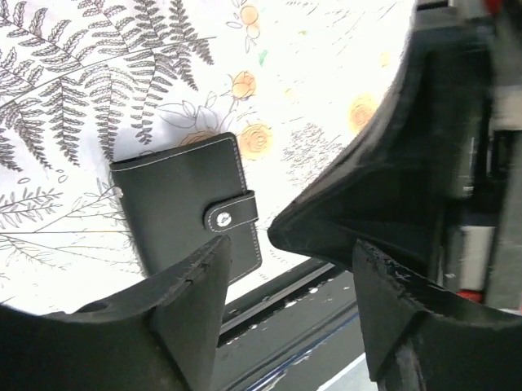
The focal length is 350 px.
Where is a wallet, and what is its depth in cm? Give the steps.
Location: (188, 203)
Endpoints: (132, 233), (254, 200)
Size in the image = √((254 − 132)² + (233 − 200)²) = 126 px
Real size ≈ 7.9 cm
Depth = focal length × real size / size in the image = 350 × 7.9 / 126 = 21.9 cm
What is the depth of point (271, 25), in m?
0.236
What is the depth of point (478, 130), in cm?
8.7
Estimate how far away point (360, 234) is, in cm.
13.9
